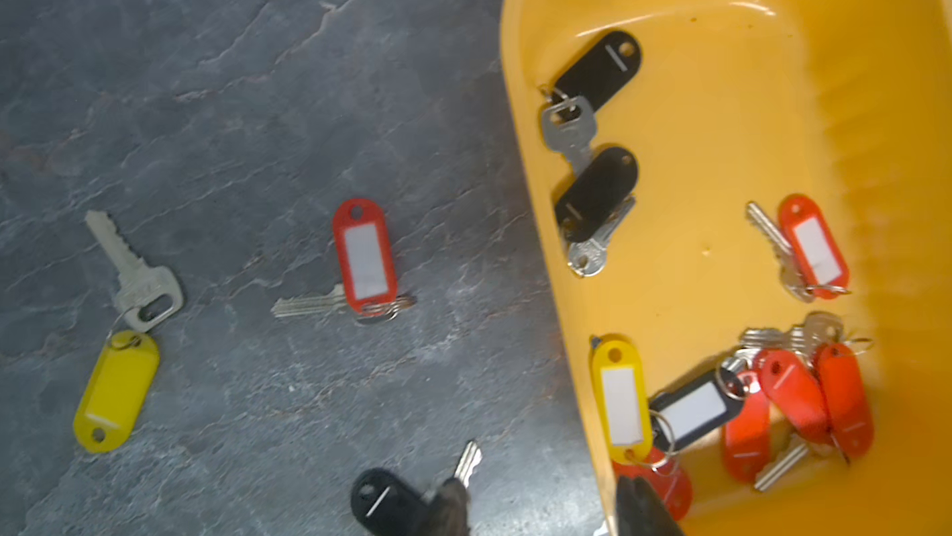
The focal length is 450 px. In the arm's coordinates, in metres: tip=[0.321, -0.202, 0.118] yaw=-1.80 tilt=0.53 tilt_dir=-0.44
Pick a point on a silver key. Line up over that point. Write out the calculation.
Silver key: pixel (145, 282)
Going straight down, the gripper lands at: (511, 371)
Offset right in the image ≈ -0.156 m
Offset up in the image ≈ 0.039 m
Image right, in the arm's axes = (cos(yaw), sin(yaw)) = (cos(-1.80), sin(-1.80)) = (-0.227, -0.974)
Image up, in the arm's axes = (-sin(yaw), cos(yaw)) = (0.974, -0.227)
Move = offset right × image right + offset up × image up = -0.156 × (-0.227, -0.974) + 0.039 × (0.974, -0.227) = (0.073, 0.143) m
New position = tip + move = (0.321, -0.202) + (0.073, 0.143) = (0.394, -0.059) m
Distance to move = √(0.073² + 0.143²) = 0.161 m
Lined up already (within 0.02 m)? 0.161 ≥ 0.02, so no
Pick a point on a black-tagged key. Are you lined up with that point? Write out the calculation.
Black-tagged key: pixel (602, 187)
Going straight down, the gripper lands at: (511, 371)
Offset right in the image ≈ 0.041 m
Offset up in the image ≈ 0.078 m
Image right, in the arm's axes = (cos(yaw), sin(yaw)) = (cos(-1.80), sin(-1.80)) = (-0.227, -0.974)
Image up, in the arm's axes = (-sin(yaw), cos(yaw)) = (0.974, -0.227)
Move = offset right × image right + offset up × image up = 0.041 × (-0.227, -0.974) + 0.078 × (0.974, -0.227) = (0.067, -0.058) m
New position = tip + move = (0.321, -0.202) + (0.067, -0.058) = (0.388, -0.260) m
Distance to move = √(0.067² + (-0.058)²) = 0.089 m
Lined up (within 0.02 m)? 0.089 ≥ 0.02, so no
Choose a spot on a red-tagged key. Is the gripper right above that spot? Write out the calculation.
Red-tagged key: pixel (360, 234)
Going straight down, the gripper lands at: (511, 371)
Offset right in the image ≈ -0.067 m
Offset up in the image ≈ 0.058 m
Image right, in the arm's axes = (cos(yaw), sin(yaw)) = (cos(-1.80), sin(-1.80)) = (-0.227, -0.974)
Image up, in the arm's axes = (-sin(yaw), cos(yaw)) = (0.974, -0.227)
Move = offset right × image right + offset up × image up = -0.067 × (-0.227, -0.974) + 0.058 × (0.974, -0.227) = (0.072, 0.052) m
New position = tip + move = (0.321, -0.202) + (0.072, 0.052) = (0.393, -0.150) m
Distance to move = √(0.072² + 0.052²) = 0.089 m
Lined up (within 0.02 m)? 0.089 ≥ 0.02, so no
